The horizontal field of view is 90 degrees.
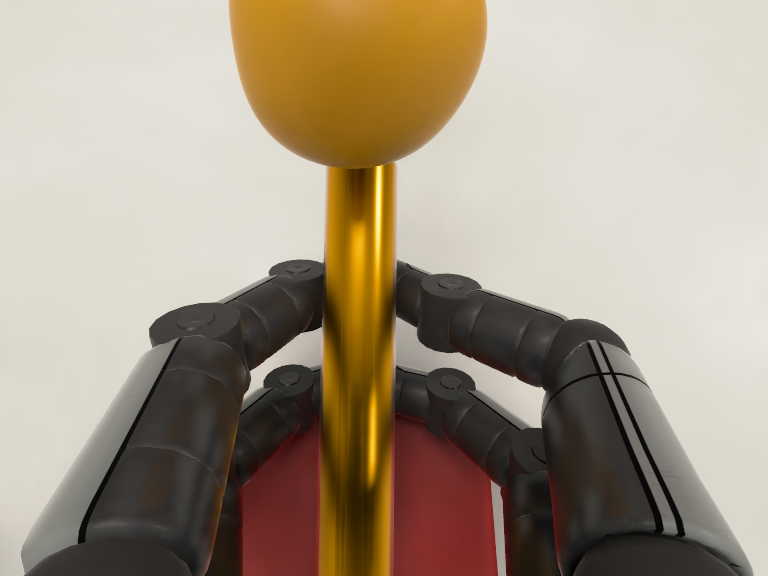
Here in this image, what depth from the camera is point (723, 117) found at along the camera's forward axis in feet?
0.824

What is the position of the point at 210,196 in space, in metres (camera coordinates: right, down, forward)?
(-0.099, -0.052, 0.217)

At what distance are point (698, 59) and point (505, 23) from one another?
0.137 metres

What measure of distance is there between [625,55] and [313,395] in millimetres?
309

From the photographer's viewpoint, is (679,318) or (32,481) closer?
(32,481)

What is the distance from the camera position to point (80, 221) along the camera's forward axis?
209 mm

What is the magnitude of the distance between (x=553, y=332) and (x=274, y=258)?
0.523 feet

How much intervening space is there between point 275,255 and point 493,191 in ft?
0.430

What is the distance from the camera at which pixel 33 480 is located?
168 millimetres

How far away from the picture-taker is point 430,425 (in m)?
0.122

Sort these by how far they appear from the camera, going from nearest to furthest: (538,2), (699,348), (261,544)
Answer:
(261,544)
(699,348)
(538,2)

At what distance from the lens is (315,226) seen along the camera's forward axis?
0.701 feet

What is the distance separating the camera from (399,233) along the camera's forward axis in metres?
0.214

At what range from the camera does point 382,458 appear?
94 millimetres

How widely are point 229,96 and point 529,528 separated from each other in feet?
0.876

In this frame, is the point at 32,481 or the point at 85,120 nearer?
the point at 32,481

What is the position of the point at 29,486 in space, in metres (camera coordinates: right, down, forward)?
(-0.155, 0.087, 0.167)

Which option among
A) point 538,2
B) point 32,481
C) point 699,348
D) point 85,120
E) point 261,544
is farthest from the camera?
point 538,2

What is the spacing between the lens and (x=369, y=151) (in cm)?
7.4

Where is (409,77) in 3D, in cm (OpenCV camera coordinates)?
(0.4, -3.4, 6.2)

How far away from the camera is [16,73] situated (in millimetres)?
240

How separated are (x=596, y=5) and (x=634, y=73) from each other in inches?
2.61

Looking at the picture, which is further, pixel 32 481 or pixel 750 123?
pixel 750 123
